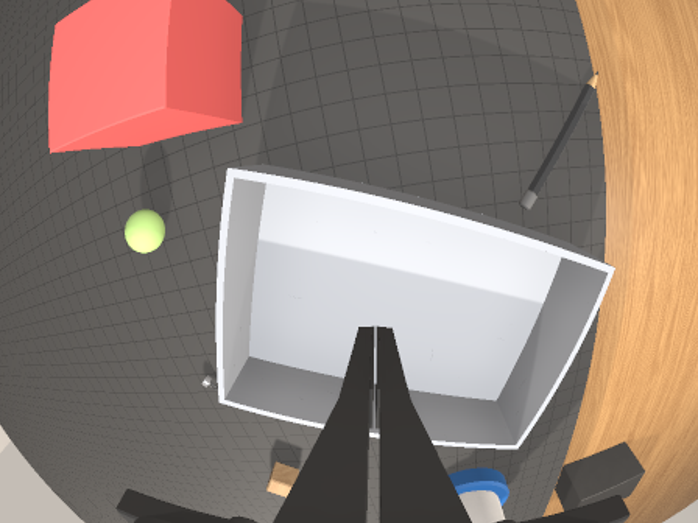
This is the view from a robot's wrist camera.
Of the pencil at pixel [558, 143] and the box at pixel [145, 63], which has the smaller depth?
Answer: the box
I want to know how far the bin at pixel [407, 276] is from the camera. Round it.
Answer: approx. 20 cm
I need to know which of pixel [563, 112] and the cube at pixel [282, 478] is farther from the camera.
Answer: the cube at pixel [282, 478]
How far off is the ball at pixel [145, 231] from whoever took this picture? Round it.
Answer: approx. 18 cm
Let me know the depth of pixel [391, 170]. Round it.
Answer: approx. 18 cm
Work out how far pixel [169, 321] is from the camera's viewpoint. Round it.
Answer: approx. 23 cm
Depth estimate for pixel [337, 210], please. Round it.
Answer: approx. 19 cm
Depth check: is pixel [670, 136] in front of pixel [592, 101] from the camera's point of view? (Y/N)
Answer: N
